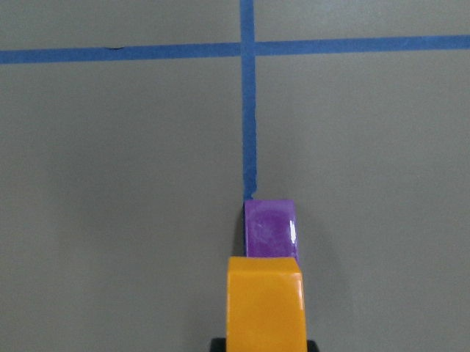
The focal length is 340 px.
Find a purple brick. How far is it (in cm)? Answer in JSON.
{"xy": [270, 227], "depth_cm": 20.5}
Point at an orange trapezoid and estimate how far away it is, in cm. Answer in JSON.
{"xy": [264, 302], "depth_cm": 13.8}
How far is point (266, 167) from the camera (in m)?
0.234
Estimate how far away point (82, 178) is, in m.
0.239
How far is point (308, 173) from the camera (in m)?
0.233
